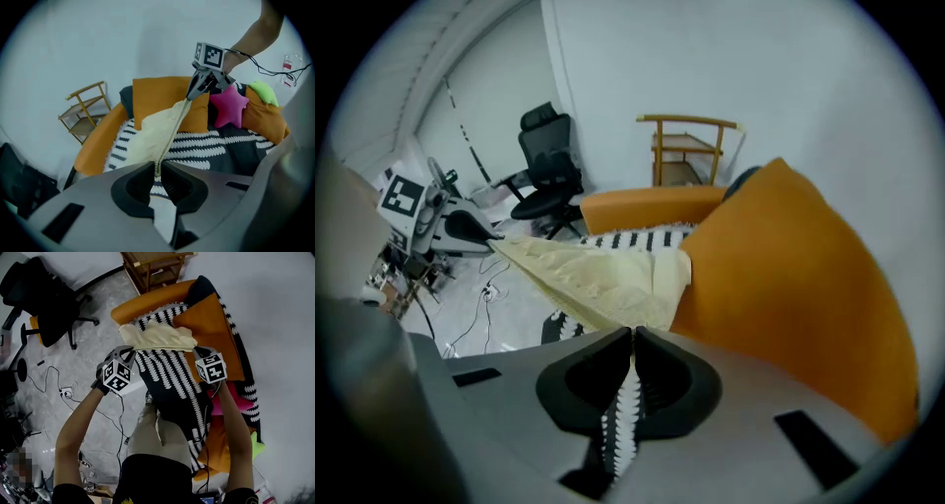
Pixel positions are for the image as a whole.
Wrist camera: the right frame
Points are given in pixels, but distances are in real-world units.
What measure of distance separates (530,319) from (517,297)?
27.0cm

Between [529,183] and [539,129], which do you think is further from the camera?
[529,183]

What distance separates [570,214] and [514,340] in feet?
4.025

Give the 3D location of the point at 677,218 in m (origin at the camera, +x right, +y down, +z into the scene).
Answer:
(0.179, -0.137, 0.575)

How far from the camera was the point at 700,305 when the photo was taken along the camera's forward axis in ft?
0.801

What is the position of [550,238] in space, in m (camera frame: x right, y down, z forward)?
(-0.776, -0.137, 1.298)

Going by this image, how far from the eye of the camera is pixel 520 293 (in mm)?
1026

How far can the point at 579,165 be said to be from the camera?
136.6 cm

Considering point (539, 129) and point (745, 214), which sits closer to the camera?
point (745, 214)

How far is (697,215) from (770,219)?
15.03 inches

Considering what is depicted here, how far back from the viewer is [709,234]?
12.51 inches

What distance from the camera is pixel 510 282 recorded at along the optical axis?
111.0 centimetres

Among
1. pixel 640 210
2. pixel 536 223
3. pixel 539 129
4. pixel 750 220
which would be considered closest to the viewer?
pixel 750 220

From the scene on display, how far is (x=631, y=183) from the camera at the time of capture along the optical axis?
4.742ft

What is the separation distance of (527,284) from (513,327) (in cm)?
37.3

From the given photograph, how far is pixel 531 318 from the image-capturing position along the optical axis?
2.870 ft

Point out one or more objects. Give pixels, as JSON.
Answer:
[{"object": "shorts", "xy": [602, 276]}]

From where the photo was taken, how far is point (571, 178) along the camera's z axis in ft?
3.558
